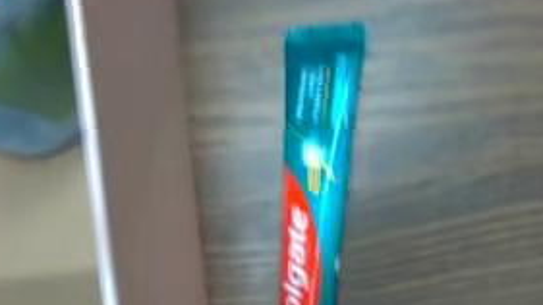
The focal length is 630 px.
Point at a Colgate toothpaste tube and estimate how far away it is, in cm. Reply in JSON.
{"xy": [319, 213], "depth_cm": 24.2}
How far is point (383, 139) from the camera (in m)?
0.248
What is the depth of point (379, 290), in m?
0.251
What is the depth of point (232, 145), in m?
0.253
